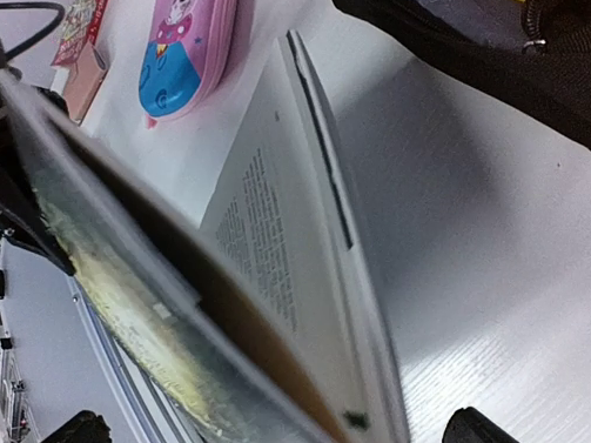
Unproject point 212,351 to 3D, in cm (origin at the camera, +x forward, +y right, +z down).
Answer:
(8.3, -1.8, 2.8)

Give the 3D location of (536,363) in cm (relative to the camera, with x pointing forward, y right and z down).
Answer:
(15.9, 11.3, 6.5)

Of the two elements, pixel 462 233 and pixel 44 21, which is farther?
pixel 44 21

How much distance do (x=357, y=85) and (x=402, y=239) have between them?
9.5 centimetres

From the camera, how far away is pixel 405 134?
0.688ft

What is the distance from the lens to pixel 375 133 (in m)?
0.222

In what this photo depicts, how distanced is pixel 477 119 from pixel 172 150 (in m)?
0.259

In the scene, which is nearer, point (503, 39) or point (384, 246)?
point (503, 39)

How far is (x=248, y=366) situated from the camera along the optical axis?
3.10 inches

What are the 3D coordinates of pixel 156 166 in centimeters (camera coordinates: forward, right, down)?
(36.2, -12.9, -5.2)

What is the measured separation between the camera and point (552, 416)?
0.490ft

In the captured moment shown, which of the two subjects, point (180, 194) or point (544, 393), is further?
point (180, 194)

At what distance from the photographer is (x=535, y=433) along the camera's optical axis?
153 millimetres

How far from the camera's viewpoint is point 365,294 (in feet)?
0.274

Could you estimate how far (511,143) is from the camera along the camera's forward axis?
174 millimetres

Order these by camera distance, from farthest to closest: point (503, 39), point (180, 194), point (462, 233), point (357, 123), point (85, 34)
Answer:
point (85, 34) > point (180, 194) > point (357, 123) > point (462, 233) > point (503, 39)

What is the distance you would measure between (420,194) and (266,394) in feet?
0.498

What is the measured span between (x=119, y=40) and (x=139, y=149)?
7.38 inches

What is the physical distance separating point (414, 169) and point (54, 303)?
53.5cm

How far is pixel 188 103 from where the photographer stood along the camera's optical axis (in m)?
0.289

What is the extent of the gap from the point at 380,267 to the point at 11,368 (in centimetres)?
88.7

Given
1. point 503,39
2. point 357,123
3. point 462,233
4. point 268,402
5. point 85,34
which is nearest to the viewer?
point 268,402

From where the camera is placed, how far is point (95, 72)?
1.513ft
